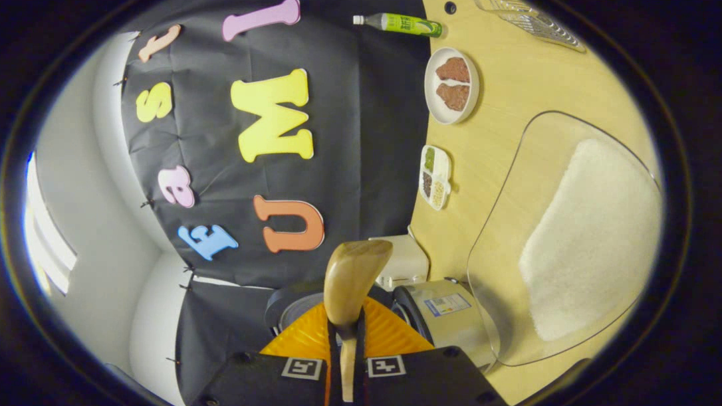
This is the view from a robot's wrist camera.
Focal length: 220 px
I want to know how far the spot at (173,214) is from the camera. Tell me briefly.
About 789 millimeters from the camera.
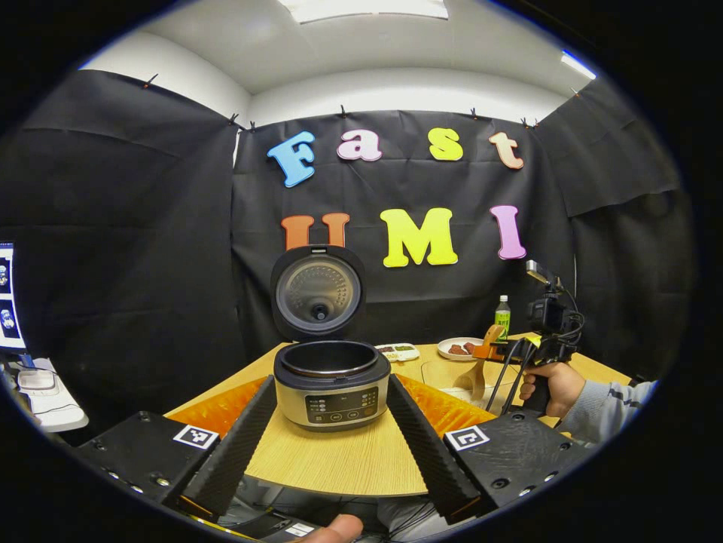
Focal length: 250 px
I want to know how far the spot at (273,102) is from the camera. Tell me briefly.
About 1293 millimeters from the camera.
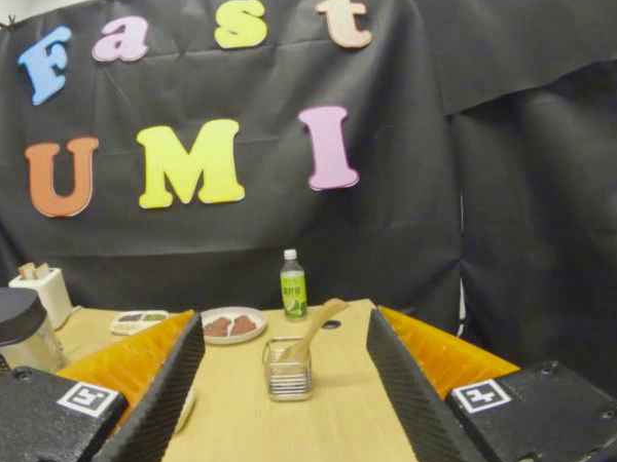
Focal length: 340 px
I want to know how far the spot at (154,186) is from the camera. Tell me briefly.
About 993 millimeters from the camera.
